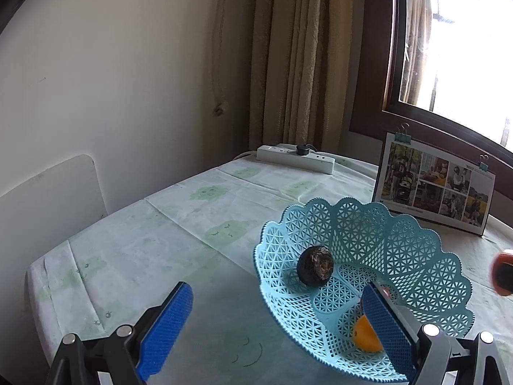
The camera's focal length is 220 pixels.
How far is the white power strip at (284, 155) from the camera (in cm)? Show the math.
True span: about 18.7 cm
Endpoints: (256, 150), (333, 165)
Apparent span = sqrt((333 - 256)^2 + (165 - 150)^2) = 78 px
Depth = focal length * true span / apparent span = 220 * 18.7 / 78 = 52.7 cm
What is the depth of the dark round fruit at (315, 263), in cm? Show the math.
True span: about 4.0 cm
Endpoints: (315, 245), (315, 287)
Apparent span = 287 - 245 = 42 px
Depth = focal length * true span / apparent span = 220 * 4.0 / 42 = 21.0 cm
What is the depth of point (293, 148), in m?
0.612
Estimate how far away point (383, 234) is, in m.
0.258
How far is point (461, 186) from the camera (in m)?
0.329
